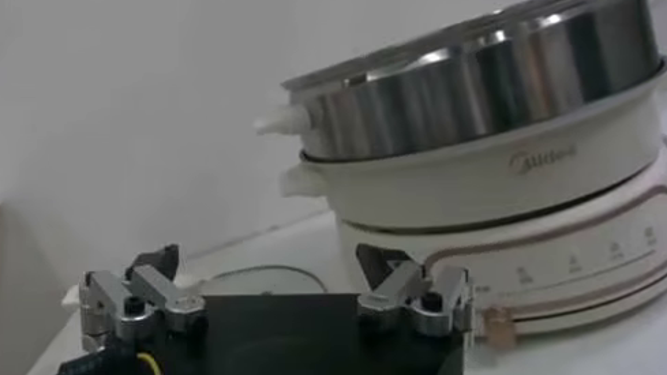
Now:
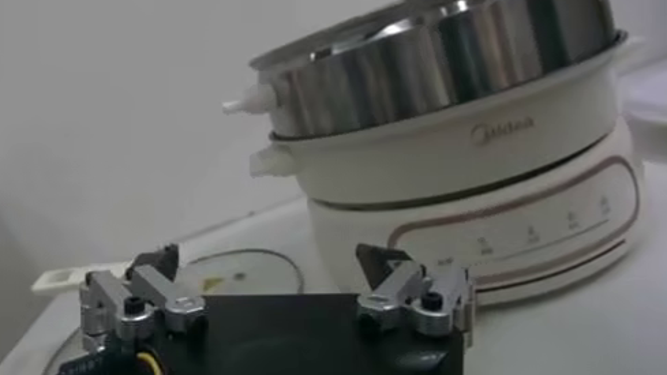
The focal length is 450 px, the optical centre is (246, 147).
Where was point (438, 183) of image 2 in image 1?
[476, 210]
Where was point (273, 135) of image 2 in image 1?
[304, 155]
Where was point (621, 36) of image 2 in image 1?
[665, 63]
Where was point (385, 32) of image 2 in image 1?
[422, 60]
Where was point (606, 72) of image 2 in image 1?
[650, 101]
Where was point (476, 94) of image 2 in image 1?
[515, 123]
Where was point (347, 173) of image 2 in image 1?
[381, 198]
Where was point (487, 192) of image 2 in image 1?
[526, 221]
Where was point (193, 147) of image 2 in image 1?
[216, 161]
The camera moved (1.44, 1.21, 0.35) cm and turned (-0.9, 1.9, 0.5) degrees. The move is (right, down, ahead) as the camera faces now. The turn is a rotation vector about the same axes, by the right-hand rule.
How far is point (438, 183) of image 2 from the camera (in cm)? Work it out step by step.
In image 1: (476, 210)
Lens distortion: small
Corrected for the turn = (476, 210) rotated by (0.9, -1.9, -0.5) degrees = (458, 200)
Disparity in x = 458 − 438 = 20 px
Pixels from centre = 458 − 246 = 212 px
Depth = (focal length × move right − pixels from centre × move ahead) ÷ disparity = (450 × 1.44 − 212 × 0.35) ÷ 20 = (648 − 74.2) ÷ 20 = 573.8 ÷ 20 = 28.7 cm
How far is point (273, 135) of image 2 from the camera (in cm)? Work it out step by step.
In image 1: (304, 155)
Lens distortion: small
Corrected for the turn = (304, 155) rotated by (0.9, -1.9, -0.5) degrees = (289, 147)
Disparity in x = 289 − 273 = 16 px
Pixels from centre = 289 − 246 = 43 px
Depth = (focal length × move right − pixels from centre × move ahead) ÷ disparity = (450 × 1.44 − 43 × 0.35) ÷ 16 = (648 − 15.05) ÷ 16 = 632.95 ÷ 16 = 39.6 cm
